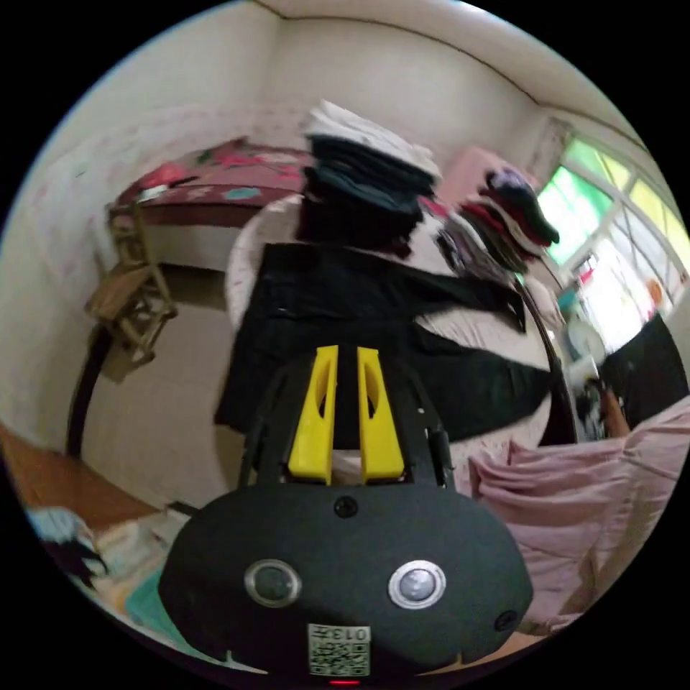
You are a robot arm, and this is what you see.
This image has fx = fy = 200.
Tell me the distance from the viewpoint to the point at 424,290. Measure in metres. 0.564 metres
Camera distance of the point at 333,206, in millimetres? 478 millimetres
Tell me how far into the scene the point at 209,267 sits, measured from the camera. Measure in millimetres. 1198 millimetres
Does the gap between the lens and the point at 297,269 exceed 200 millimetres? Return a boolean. true
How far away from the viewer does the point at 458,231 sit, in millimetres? 752 millimetres
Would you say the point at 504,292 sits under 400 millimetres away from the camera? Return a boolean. false
